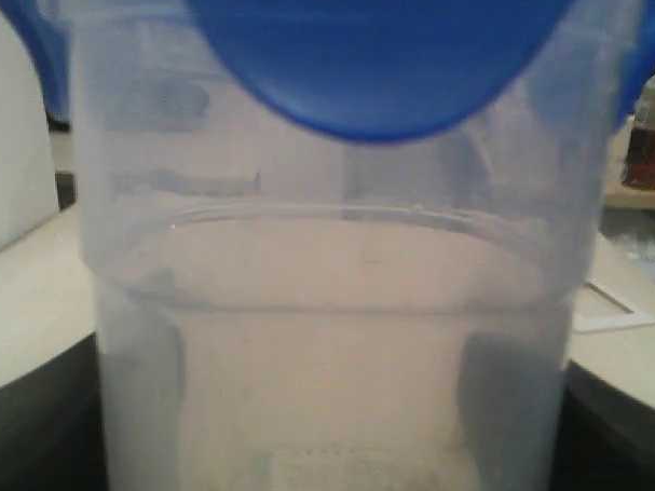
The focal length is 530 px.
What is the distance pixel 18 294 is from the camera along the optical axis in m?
0.50

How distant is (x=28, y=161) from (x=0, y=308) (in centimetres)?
21.0

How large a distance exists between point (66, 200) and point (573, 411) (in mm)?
758

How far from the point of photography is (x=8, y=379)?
38.6cm

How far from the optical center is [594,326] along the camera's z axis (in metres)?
0.47

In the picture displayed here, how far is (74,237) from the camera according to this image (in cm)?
61.4

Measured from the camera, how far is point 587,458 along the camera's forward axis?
0.268 feet

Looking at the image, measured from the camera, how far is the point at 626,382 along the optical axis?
1.309ft

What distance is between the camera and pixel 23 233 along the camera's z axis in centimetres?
61.8

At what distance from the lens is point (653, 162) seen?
96.8 cm

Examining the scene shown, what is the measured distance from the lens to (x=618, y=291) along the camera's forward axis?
1.749 ft

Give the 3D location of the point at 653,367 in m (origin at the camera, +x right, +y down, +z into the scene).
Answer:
(0.250, 0.093, 0.415)

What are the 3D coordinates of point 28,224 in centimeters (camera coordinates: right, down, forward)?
(-35.0, -2.4, 62.7)

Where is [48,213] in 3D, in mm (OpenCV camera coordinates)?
(-344, -40, 658)

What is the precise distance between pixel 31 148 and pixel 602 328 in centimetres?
62.1

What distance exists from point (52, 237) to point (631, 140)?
3.166 ft

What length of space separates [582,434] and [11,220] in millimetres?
649

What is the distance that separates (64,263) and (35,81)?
21.4 cm
